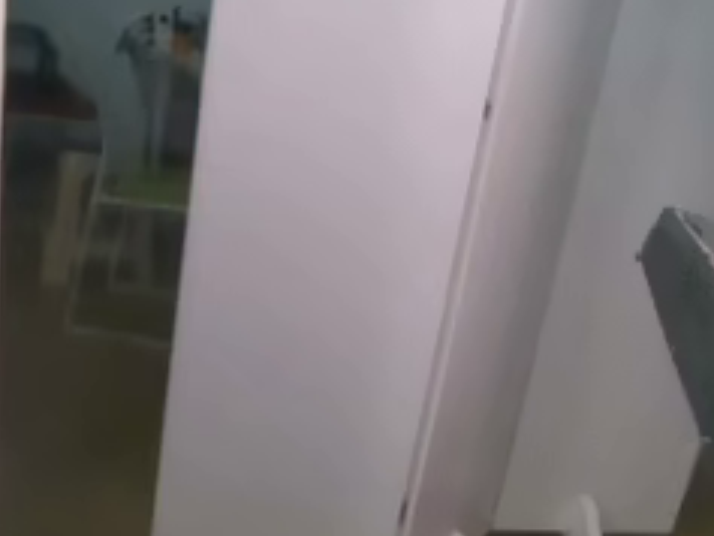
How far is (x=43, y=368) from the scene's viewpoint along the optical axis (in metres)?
2.330

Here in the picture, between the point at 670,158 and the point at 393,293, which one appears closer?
the point at 393,293

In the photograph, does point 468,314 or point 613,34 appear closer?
point 468,314

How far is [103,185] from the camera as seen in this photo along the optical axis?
2.778m

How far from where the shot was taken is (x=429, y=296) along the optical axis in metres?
1.456

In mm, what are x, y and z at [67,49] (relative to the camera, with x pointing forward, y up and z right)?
(3986, 922, -1217)

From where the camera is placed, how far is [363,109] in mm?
1338

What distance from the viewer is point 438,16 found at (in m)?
1.311

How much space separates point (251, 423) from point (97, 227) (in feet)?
5.308

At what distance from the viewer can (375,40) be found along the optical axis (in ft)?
4.287

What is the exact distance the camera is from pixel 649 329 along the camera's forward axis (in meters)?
1.914

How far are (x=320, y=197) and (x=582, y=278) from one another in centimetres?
67.0

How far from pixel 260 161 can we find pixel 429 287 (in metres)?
0.313

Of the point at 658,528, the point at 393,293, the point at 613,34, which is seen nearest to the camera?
the point at 393,293

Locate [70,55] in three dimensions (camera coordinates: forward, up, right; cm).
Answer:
(399.7, 89.9, -120.7)

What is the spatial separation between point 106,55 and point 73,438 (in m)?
2.322

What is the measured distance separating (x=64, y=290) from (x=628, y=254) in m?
1.621

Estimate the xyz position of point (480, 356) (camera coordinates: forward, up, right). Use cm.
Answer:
(163.0, -14.3, 19.1)

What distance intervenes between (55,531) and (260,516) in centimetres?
46.7

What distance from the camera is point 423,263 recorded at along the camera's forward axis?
1.436 m

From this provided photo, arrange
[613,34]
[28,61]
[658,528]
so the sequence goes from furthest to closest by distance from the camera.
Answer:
[28,61] > [658,528] > [613,34]

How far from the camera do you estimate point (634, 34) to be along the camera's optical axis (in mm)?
1708

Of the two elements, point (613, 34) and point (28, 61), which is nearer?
point (613, 34)
